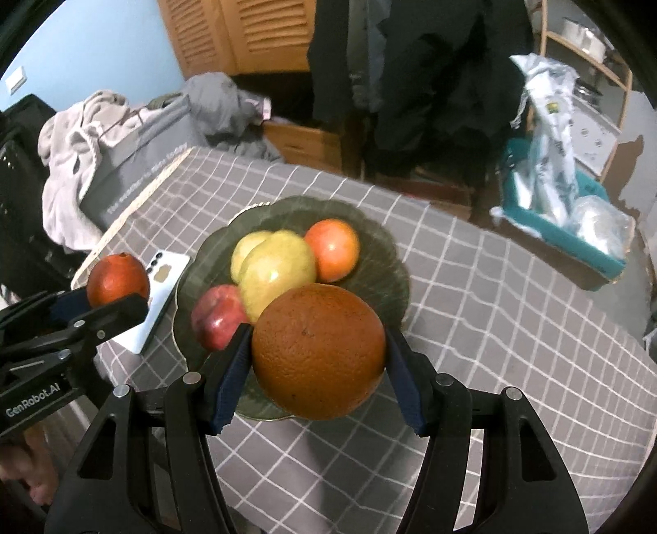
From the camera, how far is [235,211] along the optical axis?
14.66 inches

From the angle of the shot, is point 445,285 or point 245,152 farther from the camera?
point 245,152

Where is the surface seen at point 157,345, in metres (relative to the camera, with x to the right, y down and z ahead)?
(-0.200, 0.099, 0.259)

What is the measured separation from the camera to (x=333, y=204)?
287mm

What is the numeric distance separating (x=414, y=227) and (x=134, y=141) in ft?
1.752

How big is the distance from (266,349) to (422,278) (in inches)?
8.58

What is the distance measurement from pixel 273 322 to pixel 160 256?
0.328 meters

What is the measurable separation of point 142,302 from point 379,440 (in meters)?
0.205

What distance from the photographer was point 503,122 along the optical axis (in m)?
0.350

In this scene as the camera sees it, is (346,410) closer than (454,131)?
Yes

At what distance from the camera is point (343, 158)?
76.0cm

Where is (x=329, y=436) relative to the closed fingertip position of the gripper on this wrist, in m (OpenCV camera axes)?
(0.010, 0.119, 0.064)

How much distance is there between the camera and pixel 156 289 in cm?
30.1

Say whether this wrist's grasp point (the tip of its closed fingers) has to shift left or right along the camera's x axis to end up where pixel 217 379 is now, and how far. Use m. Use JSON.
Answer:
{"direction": "left", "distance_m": 0.035}

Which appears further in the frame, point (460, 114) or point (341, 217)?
point (460, 114)

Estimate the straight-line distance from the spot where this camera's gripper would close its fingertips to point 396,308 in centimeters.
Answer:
11.2

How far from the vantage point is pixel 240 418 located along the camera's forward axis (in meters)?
0.212

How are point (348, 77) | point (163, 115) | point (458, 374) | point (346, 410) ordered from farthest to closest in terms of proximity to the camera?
point (348, 77) → point (163, 115) → point (458, 374) → point (346, 410)

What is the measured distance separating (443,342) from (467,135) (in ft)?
1.559

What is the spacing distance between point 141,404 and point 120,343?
11.30 inches

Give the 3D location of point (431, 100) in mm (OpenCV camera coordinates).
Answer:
(227, -331, 393)

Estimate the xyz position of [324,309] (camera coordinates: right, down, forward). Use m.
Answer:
(0.003, 0.017, 0.098)

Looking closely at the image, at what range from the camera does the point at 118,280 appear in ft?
0.371

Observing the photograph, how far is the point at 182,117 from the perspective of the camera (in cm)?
42.6

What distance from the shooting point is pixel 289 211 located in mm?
313

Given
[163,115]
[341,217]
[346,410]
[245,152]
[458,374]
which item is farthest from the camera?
[245,152]

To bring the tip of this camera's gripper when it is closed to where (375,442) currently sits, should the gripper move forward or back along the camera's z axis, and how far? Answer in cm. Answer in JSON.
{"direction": "forward", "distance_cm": 4.4}
